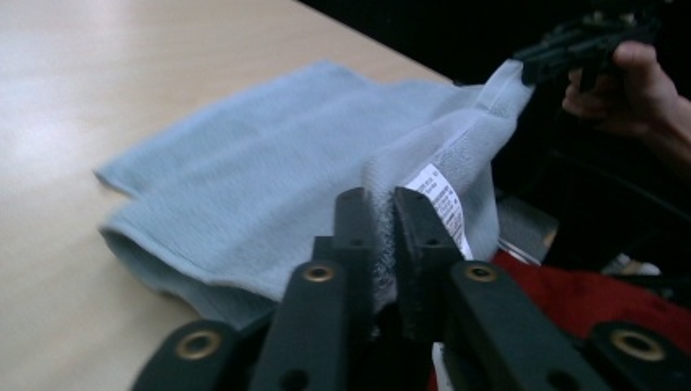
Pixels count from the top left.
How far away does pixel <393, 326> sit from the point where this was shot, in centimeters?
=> 8.8
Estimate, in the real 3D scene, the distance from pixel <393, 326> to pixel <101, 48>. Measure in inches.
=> 16.6
